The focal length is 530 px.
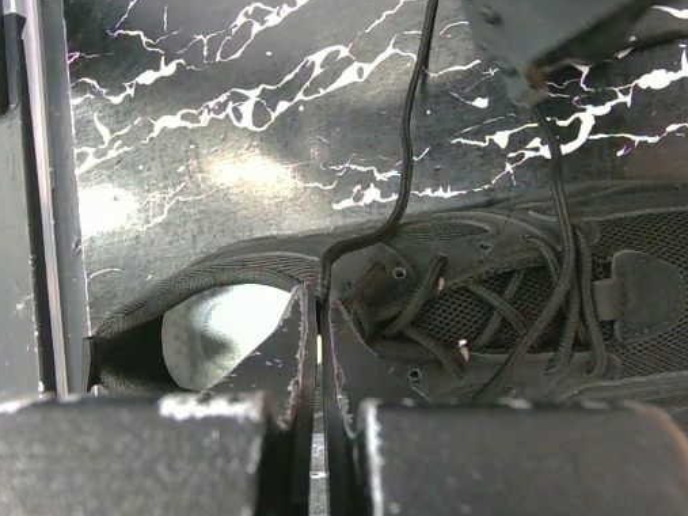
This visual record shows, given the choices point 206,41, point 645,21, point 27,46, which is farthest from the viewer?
point 27,46

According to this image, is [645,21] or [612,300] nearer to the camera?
[612,300]

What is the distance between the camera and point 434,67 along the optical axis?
0.888 feet

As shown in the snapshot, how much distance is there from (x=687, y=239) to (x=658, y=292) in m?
0.022

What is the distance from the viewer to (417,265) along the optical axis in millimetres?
175

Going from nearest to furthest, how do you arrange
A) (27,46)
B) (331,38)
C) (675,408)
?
(675,408) < (331,38) < (27,46)

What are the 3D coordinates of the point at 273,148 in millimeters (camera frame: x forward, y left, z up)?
(298, 40, 62)

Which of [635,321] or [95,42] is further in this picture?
[95,42]

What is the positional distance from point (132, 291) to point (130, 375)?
0.443 ft

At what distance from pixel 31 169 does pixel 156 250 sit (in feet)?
0.396

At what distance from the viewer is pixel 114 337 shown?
198 mm

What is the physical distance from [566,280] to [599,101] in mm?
119

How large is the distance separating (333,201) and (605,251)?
146 millimetres

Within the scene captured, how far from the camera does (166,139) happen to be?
32.0 cm

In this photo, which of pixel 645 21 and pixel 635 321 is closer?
pixel 635 321

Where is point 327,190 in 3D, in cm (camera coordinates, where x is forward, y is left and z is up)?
(28.8, 0.9, 3.7)

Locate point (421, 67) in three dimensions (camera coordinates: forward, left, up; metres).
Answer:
(0.273, -0.040, 0.099)

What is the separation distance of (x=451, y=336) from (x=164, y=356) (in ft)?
0.460

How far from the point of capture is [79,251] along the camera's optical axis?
0.342 meters

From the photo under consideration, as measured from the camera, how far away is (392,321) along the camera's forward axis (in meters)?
0.169

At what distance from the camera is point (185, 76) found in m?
0.317

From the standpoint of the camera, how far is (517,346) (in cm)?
17.3

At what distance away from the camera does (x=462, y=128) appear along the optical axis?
0.266 m
